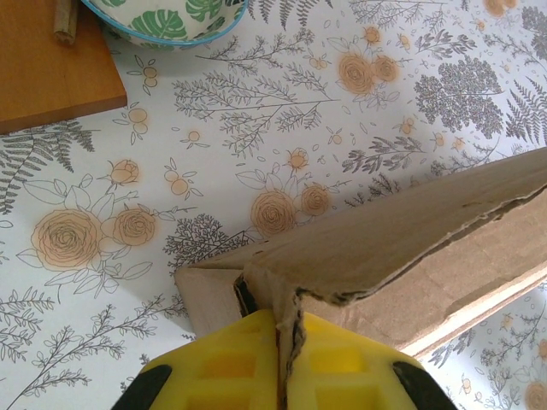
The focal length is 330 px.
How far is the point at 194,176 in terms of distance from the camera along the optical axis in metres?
0.256

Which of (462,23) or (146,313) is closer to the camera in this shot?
(146,313)

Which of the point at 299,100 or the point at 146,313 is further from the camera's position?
the point at 299,100

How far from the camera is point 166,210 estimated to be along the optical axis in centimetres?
24.4

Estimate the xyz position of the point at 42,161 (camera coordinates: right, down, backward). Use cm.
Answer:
(-15.5, -2.9, -21.8)

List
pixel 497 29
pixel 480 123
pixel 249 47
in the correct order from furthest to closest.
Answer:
pixel 497 29 > pixel 480 123 > pixel 249 47

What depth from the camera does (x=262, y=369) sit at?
0.063 meters

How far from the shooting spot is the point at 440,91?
380mm

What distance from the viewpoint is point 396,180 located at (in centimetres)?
33.3

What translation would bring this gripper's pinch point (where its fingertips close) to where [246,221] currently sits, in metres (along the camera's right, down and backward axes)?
(-0.026, -0.021, -0.172)

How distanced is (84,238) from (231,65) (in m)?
0.179

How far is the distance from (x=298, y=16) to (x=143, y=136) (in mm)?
193

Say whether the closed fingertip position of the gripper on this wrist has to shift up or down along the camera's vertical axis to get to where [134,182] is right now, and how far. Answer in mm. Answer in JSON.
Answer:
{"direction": "up", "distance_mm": 51}

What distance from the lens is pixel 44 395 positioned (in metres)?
0.199

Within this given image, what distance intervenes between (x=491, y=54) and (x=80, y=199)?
0.502 metres

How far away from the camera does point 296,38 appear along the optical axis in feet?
1.030

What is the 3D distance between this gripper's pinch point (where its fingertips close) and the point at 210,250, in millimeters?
166

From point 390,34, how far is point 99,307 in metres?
0.382

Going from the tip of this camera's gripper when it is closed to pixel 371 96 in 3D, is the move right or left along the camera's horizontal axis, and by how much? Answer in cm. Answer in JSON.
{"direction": "right", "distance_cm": 9.5}

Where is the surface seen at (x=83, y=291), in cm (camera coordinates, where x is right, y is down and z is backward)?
(-12.6, 5.6, -21.6)

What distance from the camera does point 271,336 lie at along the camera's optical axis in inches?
2.97

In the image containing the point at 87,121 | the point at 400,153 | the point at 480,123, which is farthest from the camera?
the point at 480,123

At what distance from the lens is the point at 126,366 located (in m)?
0.218

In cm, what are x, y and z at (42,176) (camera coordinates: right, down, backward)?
(-15.4, -1.9, -21.7)

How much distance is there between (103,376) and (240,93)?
0.231 metres

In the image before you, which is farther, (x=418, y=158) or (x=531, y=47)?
(x=531, y=47)

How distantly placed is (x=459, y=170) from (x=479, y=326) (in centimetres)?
16.8
